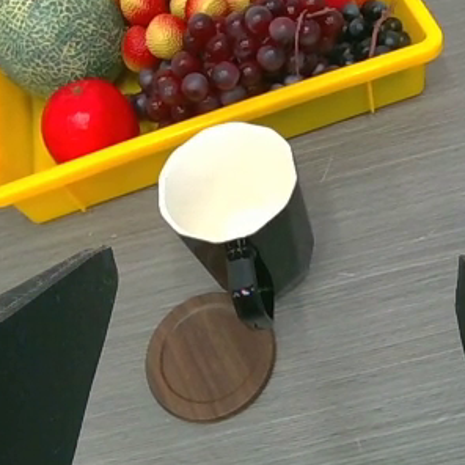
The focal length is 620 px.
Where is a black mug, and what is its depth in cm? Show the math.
Location: (230, 189)
Edges: (192, 136), (301, 279)
Size in the image = √((301 - 192)² + (279 - 136)²) = 180 px
Actual size ≈ 11.7 cm
Distance from the camera = focal length · actual size / size in the image = 620 · 11.7 / 180 = 40.3 cm
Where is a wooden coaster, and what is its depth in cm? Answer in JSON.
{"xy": [208, 365], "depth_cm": 40.6}
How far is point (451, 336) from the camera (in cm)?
39.3
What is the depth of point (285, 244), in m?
0.36
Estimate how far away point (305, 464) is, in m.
0.37
